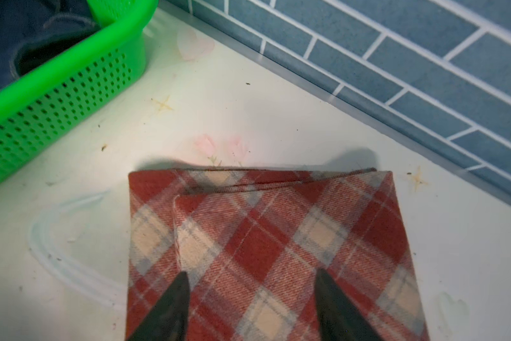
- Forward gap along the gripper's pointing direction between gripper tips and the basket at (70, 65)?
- about 0.105 metres
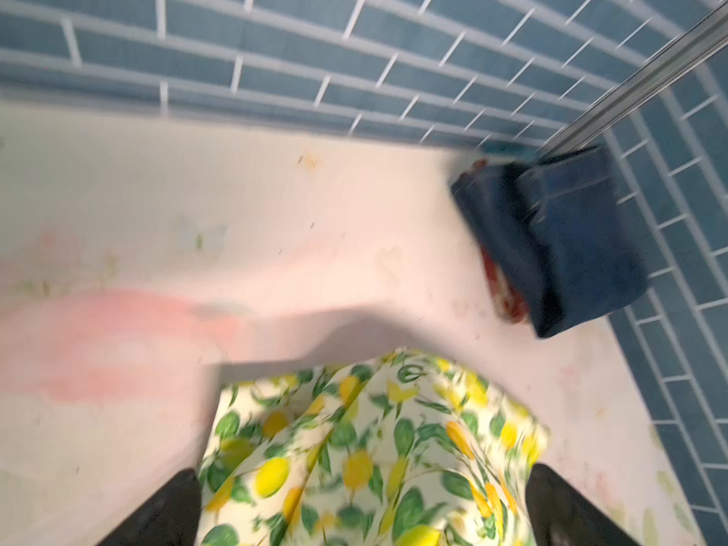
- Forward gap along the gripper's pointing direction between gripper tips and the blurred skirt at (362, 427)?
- about 0.091 metres
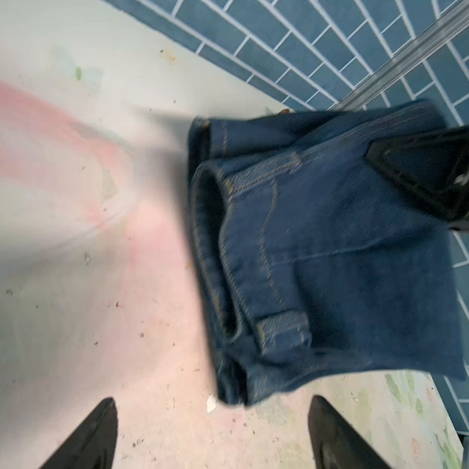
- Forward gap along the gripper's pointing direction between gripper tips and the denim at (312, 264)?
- about 0.138 metres
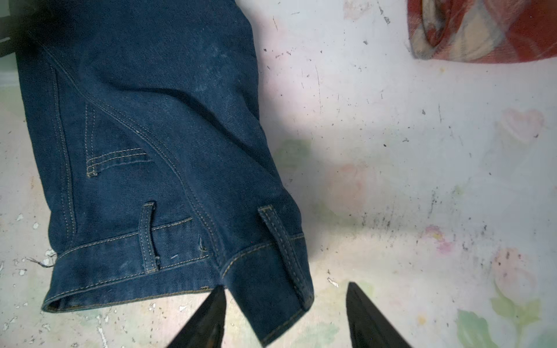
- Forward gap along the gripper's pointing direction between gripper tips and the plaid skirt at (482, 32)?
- about 0.140 metres
